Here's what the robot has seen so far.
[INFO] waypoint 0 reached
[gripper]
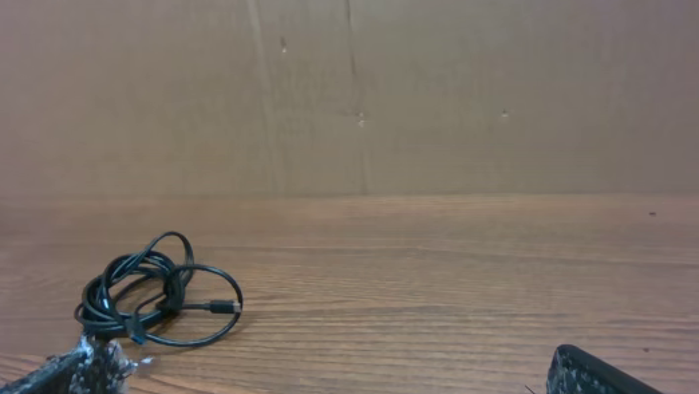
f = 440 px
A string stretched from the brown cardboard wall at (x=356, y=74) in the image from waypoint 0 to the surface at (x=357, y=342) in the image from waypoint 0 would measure 0.367 meters.
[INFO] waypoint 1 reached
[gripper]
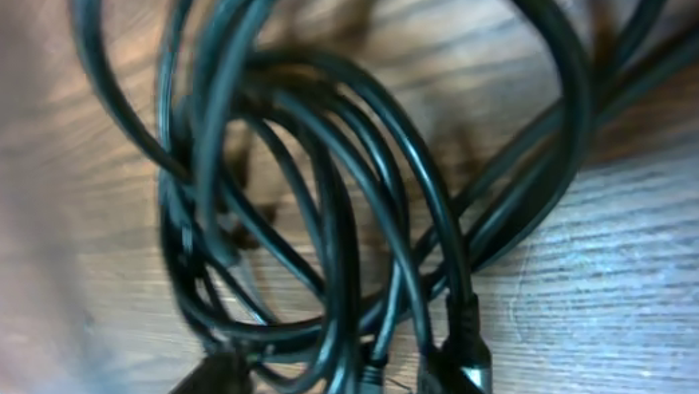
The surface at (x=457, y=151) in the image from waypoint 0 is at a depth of 0.595 meters.
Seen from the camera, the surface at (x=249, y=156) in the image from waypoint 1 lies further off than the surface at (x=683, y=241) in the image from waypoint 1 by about 0.054 meters.
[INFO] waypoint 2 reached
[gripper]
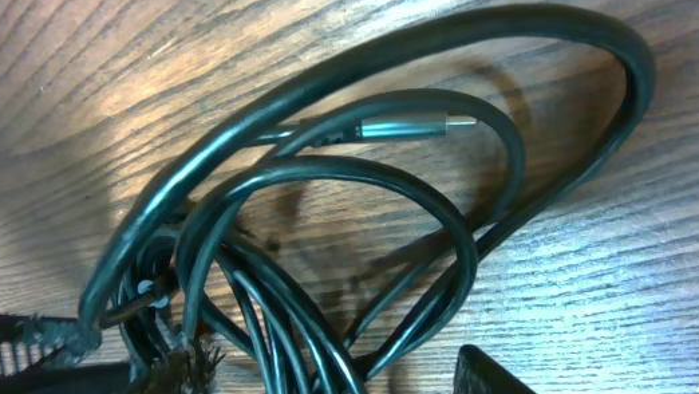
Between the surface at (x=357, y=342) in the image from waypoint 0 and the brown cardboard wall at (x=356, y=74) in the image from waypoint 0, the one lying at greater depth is the brown cardboard wall at (x=356, y=74) in the image from waypoint 0.
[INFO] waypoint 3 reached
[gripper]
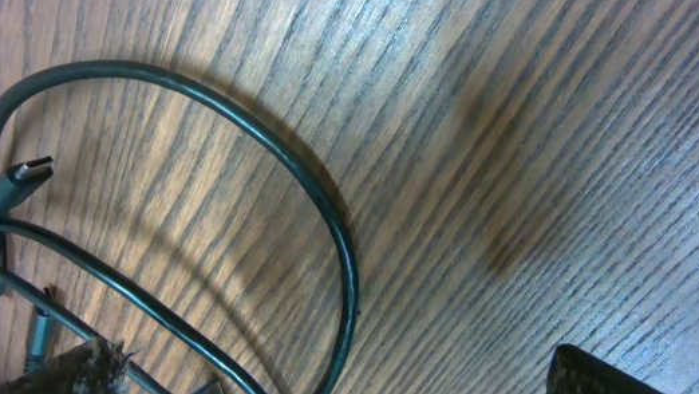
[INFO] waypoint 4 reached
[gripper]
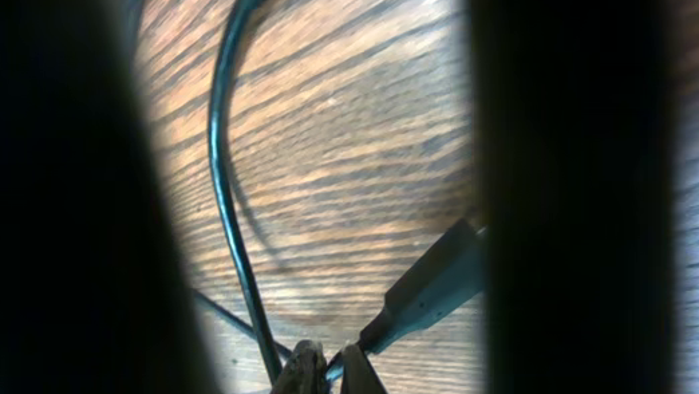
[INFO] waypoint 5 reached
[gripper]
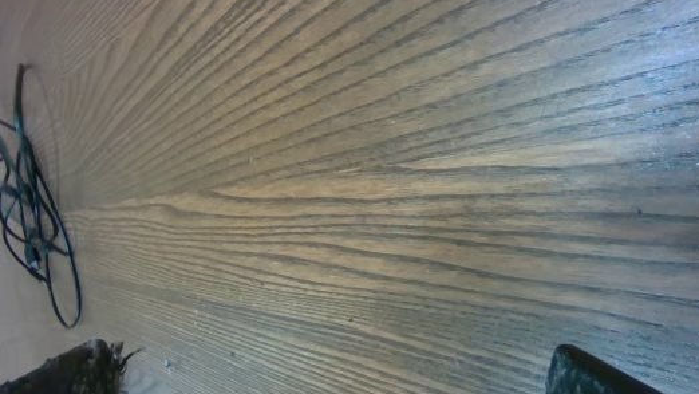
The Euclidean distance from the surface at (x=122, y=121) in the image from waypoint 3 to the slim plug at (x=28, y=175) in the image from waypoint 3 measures 0.031 meters.
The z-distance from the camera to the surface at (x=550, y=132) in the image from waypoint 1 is 0.096 meters.
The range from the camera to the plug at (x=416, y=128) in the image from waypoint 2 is 0.103 meters.
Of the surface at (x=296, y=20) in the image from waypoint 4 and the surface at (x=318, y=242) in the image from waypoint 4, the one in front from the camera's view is the surface at (x=296, y=20) in the image from waypoint 4.
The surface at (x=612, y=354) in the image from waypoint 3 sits 0.120 meters from the camera.
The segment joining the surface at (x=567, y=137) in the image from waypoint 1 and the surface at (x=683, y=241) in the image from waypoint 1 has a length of 0.037 meters.
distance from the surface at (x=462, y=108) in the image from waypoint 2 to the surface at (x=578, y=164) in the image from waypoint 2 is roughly 0.031 meters
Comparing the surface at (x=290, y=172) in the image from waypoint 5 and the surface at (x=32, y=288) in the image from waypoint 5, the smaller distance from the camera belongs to the surface at (x=290, y=172) in the image from waypoint 5.
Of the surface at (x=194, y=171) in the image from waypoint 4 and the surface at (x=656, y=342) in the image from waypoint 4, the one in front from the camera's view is the surface at (x=656, y=342) in the image from waypoint 4.
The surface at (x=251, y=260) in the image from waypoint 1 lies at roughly 0.178 meters from the camera.
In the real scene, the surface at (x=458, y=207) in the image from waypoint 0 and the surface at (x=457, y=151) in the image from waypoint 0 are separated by 0.079 meters, point to point.
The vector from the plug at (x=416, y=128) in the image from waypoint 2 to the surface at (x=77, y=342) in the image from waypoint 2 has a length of 0.188 meters.
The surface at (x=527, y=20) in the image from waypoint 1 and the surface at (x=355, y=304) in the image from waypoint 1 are 0.078 meters apart.
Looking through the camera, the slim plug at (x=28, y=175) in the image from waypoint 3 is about 0.127 meters away.
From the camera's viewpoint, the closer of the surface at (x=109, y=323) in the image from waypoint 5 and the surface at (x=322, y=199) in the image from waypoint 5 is the surface at (x=322, y=199) in the image from waypoint 5.
